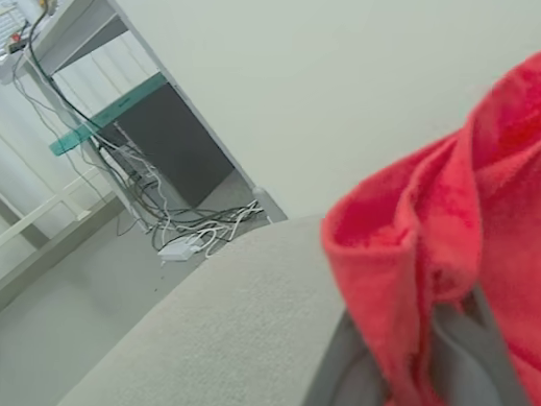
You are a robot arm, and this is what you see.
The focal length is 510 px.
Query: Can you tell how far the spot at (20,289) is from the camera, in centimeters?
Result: 290.7 cm
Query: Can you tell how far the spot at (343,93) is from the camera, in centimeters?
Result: 81.7 cm
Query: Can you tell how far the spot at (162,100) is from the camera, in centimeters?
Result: 216.6 cm
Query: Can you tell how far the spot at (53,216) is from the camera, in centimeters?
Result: 311.1 cm
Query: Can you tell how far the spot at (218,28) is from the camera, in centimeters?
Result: 93.3 cm
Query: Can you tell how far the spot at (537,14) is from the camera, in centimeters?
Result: 51.6 cm
